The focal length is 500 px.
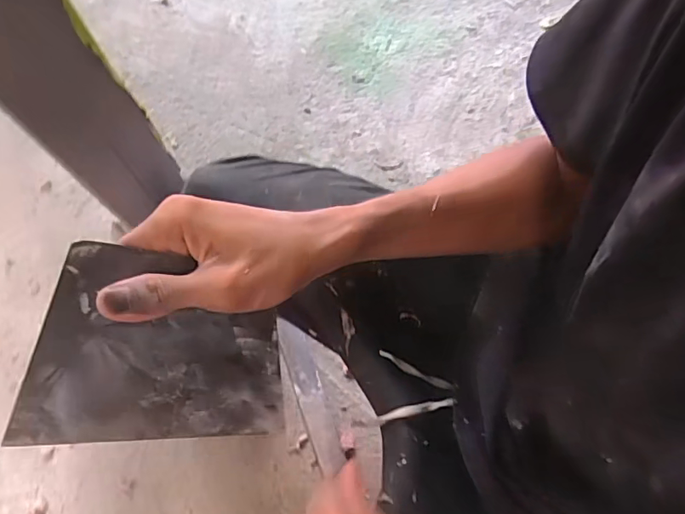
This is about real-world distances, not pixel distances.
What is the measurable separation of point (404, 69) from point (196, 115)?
42.0 cm

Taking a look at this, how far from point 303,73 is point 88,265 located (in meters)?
0.82

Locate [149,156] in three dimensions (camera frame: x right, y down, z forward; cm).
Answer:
(-23.7, -12.4, 59.7)

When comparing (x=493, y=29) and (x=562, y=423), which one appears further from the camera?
(x=493, y=29)

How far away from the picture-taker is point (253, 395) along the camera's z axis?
0.29 m

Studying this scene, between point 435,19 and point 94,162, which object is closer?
point 94,162

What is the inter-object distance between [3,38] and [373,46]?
0.78m

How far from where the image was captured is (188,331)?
0.27 meters

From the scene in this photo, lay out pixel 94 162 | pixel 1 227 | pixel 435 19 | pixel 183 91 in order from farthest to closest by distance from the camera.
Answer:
pixel 435 19
pixel 183 91
pixel 1 227
pixel 94 162

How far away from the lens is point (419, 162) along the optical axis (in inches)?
35.39

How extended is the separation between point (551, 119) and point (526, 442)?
253 millimetres

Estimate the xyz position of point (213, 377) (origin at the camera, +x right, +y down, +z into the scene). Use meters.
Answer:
(-0.072, 0.067, 0.275)

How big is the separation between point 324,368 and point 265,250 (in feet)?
1.62

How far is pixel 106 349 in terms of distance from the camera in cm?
24.4

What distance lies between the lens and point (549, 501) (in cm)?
39.9

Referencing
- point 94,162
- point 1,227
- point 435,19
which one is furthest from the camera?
point 435,19

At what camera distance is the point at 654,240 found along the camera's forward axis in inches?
10.51

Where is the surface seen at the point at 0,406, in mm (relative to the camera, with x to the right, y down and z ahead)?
(-498, 218, 691)

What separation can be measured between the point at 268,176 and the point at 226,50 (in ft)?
2.02

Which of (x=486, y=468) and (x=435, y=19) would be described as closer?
(x=486, y=468)

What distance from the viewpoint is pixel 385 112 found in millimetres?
947

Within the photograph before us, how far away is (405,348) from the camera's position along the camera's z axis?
1.555 feet

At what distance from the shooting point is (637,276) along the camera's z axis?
0.925 ft
